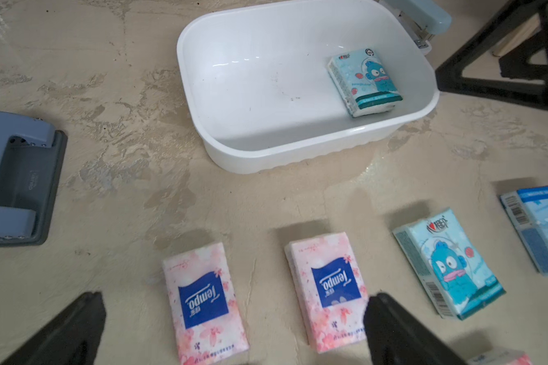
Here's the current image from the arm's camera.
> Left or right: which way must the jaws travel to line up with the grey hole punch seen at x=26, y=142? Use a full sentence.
Measured against the claw, the grey hole punch seen at x=26, y=142 lies left.
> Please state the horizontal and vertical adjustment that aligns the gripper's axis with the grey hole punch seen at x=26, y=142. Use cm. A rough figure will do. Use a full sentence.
The gripper should go 19 centimeters to the left and 2 centimeters down.
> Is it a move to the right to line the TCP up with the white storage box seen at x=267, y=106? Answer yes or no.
yes
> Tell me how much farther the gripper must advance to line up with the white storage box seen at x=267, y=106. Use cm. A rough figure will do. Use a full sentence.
In the gripper's forward direction, the gap from the tips to the white storage box seen at x=267, y=106 measures 24 centimeters.
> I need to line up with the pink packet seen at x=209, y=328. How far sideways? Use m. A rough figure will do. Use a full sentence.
Lining my fingers up with the pink packet seen at x=209, y=328 takes a sideways move of 0.02 meters to the left.
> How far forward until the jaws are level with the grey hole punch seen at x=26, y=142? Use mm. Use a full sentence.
The fingertips would draw level with the grey hole punch seen at x=26, y=142 after a forward move of 169 millimeters.
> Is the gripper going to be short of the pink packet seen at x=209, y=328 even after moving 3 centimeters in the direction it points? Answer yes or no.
yes
